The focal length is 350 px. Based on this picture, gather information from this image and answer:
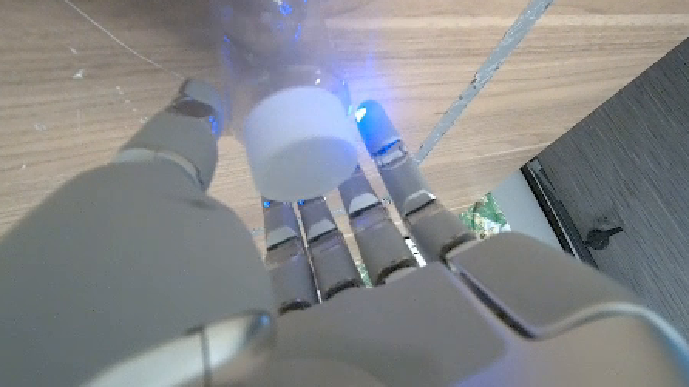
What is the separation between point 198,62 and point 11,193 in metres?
0.139

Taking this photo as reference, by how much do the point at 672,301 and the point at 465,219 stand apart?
4.455ft

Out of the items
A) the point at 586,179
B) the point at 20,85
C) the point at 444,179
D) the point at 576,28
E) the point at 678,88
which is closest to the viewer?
the point at 20,85

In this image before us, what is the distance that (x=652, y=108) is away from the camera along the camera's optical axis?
4.615 feet

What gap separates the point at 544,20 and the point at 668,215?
1658mm

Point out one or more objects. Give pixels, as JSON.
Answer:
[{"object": "clear medicine bottle", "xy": [291, 119]}]

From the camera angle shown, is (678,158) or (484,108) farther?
(678,158)

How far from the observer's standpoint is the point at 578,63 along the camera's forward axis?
293mm

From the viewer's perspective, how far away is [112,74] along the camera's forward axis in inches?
6.07

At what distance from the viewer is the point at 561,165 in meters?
1.804

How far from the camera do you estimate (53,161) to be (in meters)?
0.185

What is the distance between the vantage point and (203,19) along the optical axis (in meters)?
0.147

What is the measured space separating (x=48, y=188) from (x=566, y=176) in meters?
2.056

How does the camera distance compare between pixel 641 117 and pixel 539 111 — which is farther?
pixel 641 117

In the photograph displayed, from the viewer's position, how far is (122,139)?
0.618 ft

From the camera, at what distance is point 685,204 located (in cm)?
135.1

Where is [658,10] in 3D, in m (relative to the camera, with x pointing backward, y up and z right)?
(-0.264, 0.124, 0.231)

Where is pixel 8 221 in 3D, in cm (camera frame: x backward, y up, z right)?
(-21.4, -1.6, -21.4)
